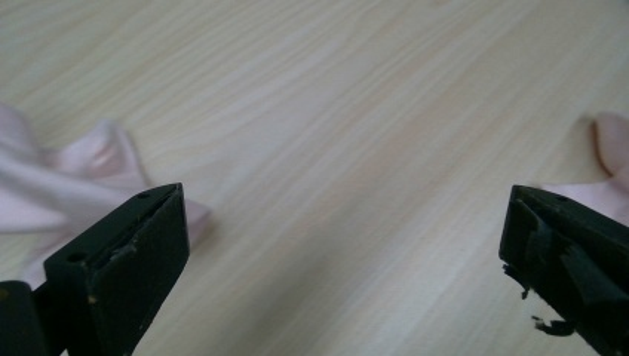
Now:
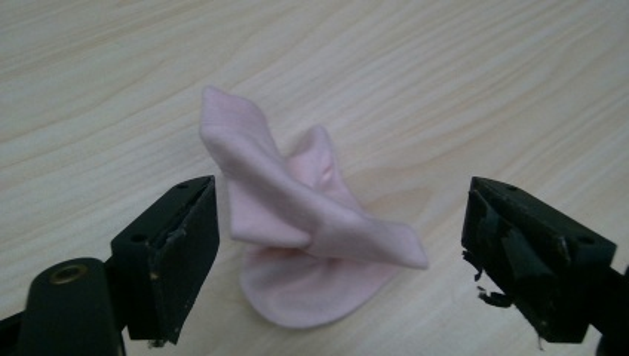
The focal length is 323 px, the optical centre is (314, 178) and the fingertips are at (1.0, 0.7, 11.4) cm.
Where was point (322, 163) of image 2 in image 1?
[93, 149]
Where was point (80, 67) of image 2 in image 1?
out of view
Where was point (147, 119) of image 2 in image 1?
out of view
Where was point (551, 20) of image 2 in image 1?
out of view
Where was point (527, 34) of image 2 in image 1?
[323, 10]
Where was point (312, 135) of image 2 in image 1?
[93, 127]
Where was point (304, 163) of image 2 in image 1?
[70, 153]
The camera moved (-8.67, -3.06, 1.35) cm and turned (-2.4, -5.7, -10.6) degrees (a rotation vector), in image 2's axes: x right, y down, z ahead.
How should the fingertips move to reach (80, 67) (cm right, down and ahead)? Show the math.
Same point in image 1: out of view, so can't triangulate
Estimated depth ≈ 17.4 cm
Right of the camera = (x − centre x) × depth ÷ focal length = (80 − 314) × 17.4 ÷ 323 = -12.6 cm
Down from the camera = (y − centre y) × depth ÷ focal length = (67 − 178) × 17.4 ÷ 323 = -6.0 cm
Offset = (right, down, depth) − fingertips = (-12.6, -6.0, 17.4) − (1.0, 0.7, 11.4) = (-13.6, -6.7, 6.0) cm
Would the fingertips close on that exact spot? no
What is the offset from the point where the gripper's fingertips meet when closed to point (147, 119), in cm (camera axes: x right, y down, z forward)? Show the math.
Same point in image 1: out of view, so can't triangulate
Estimated depth ≈ 16.9 cm
Right of the camera = (x − centre x) × depth ÷ focal length = (147 − 314) × 16.9 ÷ 323 = -8.7 cm
Down from the camera = (y − centre y) × depth ÷ focal length = (119 − 178) × 16.9 ÷ 323 = -3.1 cm
Offset = (right, down, depth) − fingertips = (-8.7, -3.1, 16.9) − (1.0, 0.7, 11.4) = (-9.7, -3.8, 5.5) cm
Would the fingertips close on that exact spot? no
